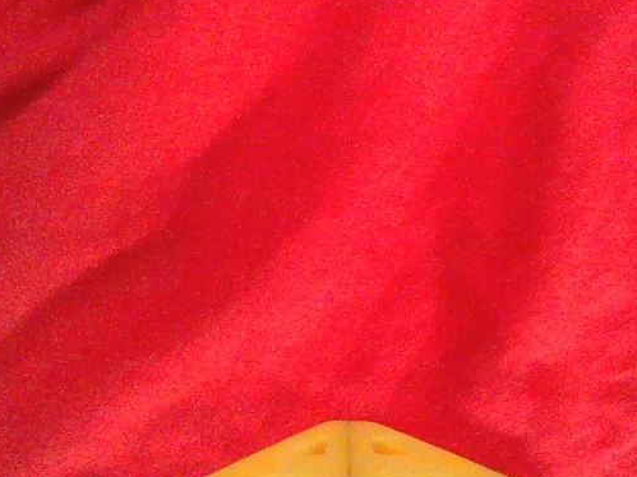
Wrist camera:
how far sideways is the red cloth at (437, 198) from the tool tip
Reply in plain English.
Roughly 2.2 cm to the right for the red cloth at (437, 198).
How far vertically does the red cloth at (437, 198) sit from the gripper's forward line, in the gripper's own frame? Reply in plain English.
Roughly 3.1 cm up.
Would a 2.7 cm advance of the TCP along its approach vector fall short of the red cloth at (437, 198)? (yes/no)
Yes
